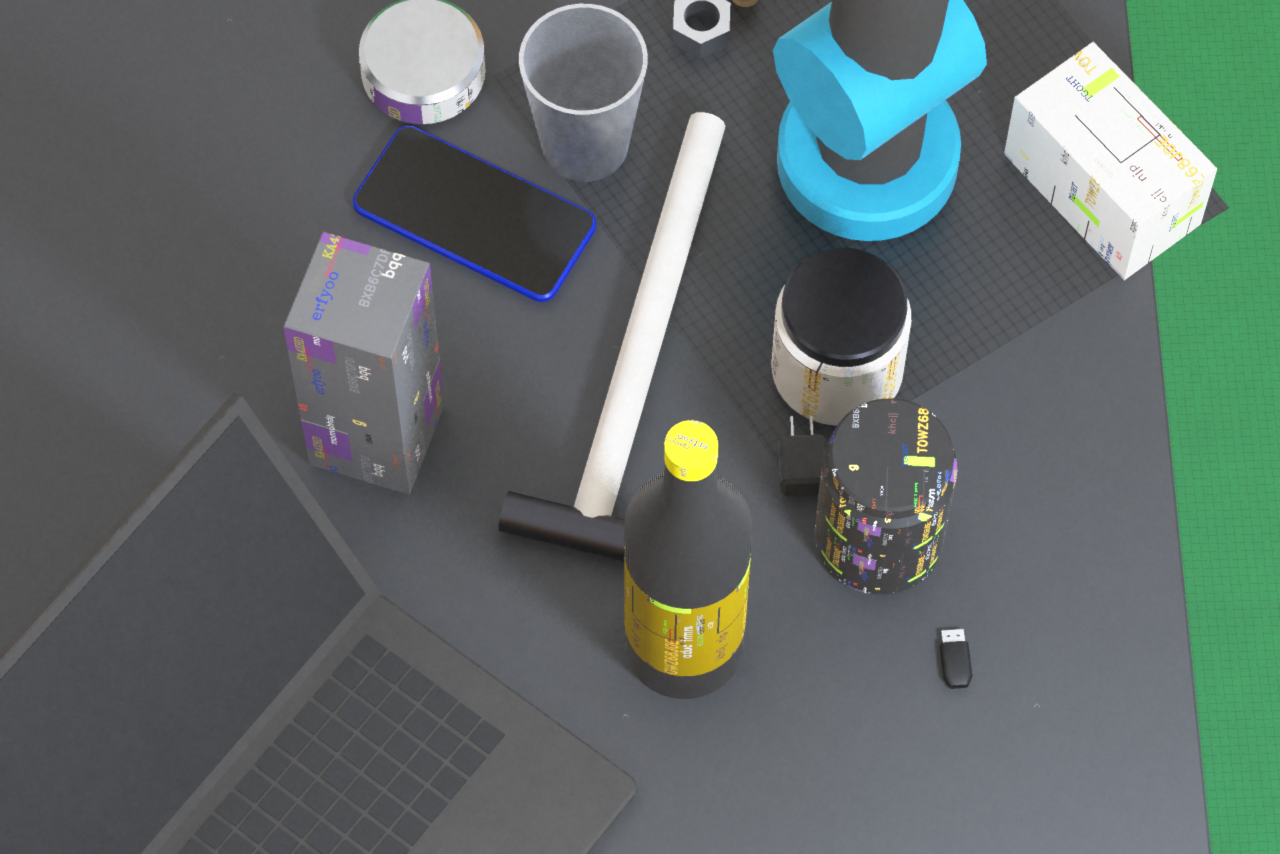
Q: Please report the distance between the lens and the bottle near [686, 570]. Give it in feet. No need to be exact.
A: Roughly 7 feet from the viewpoint.
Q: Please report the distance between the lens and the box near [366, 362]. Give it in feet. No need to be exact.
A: Roughly 7 feet from the viewpoint.
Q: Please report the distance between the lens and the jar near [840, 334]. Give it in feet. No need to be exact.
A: Roughly 8 feet from the viewpoint.
